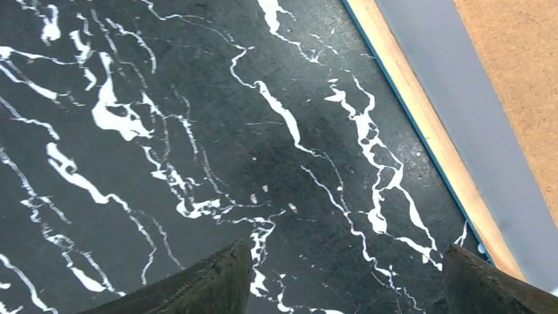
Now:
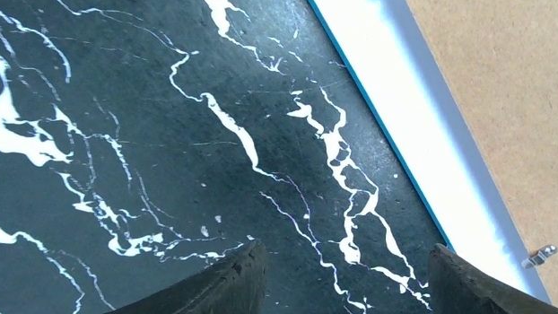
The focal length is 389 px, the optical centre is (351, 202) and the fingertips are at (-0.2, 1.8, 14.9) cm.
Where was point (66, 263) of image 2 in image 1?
[144, 221]
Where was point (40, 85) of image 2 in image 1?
[133, 76]
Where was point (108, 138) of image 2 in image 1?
[181, 118]
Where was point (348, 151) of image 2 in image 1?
[376, 131]
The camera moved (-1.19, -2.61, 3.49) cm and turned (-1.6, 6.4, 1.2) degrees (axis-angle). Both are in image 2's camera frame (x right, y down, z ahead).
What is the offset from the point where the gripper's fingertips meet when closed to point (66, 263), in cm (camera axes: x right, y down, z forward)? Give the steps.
Match in image 1: (144, 221)
Lens distortion: small
Without the rotation = (144, 221) rotated by (1.6, -6.4, -1.2) degrees = (85, 216)
Parallax in y = 216 - 263 = -47 px
Pixels from centre = 216 - 202 = 14 px
Depth = (focal length * move down - pixels from centre * move ahead) / parallax = (389 * (-2.61) - 14 * 3.49) / (-47) = (-1015.29 - 48.86) / (-47) = -1064.15 / (-47) = 22.6 cm
Right of the camera: about -16.9 cm
Down from the camera: about 3.6 cm
From the fingertips = (right, down, depth) - fingertips = (-16.9, 3.6, 22.6) - (-0.2, 1.8, 14.9) = (-16.7, 1.8, 7.7) cm
If I closed now, would that point be between the fingertips? no
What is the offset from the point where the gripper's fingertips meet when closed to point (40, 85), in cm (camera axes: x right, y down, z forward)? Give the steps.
Match in image 1: (133, 76)
Lens distortion: small
Without the rotation = (133, 76) rotated by (1.6, -6.4, -1.2) degrees = (66, 59)
Parallax in x = 66 - 40 = 26 px
Pixels from centre = 66 - 351 = -285 px
Depth = (focal length * move right - pixels from centre * move ahead) / parallax = (389 * (-1.19) - (-285) * 3.49) / 26 = (-462.91 - (-994.65)) / 26 = 531.74 / 26 = 20.5 cm
Right of the camera: about -16.7 cm
Down from the camera: about -6.3 cm
From the fingertips = (right, down, depth) - fingertips = (-16.7, -6.3, 20.5) - (-0.2, 1.8, 14.9) = (-16.5, -8.1, 5.6) cm
If I closed now, would that point be between the fingertips? no
